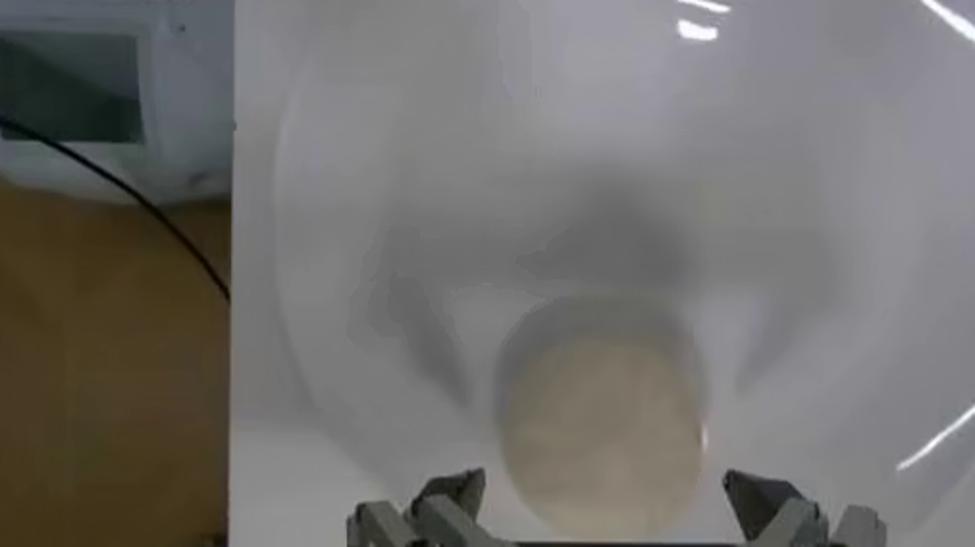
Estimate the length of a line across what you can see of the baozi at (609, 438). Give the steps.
True size ≈ 8.3 cm
Edges: (501, 438), (700, 438)
Apparent size = 700 - 501 = 199 px
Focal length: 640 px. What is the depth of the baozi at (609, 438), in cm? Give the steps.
Depth = focal length · true size / apparent size = 640 · 8.3 / 199 = 26.7 cm
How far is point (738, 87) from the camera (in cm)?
27.1
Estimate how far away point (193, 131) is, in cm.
77.4
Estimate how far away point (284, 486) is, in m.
0.27
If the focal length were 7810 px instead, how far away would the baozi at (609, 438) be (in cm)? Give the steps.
Depth = focal length · true size / apparent size = 7810 · 8.3 / 199 = 325.7 cm
